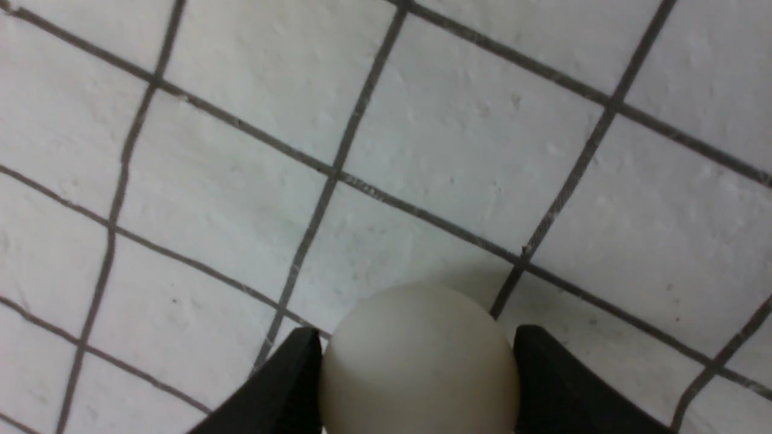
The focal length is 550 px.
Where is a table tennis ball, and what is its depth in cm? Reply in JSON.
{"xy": [419, 368], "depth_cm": 9.4}
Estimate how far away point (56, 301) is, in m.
0.144
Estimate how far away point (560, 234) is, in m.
0.117
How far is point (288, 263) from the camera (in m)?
0.130
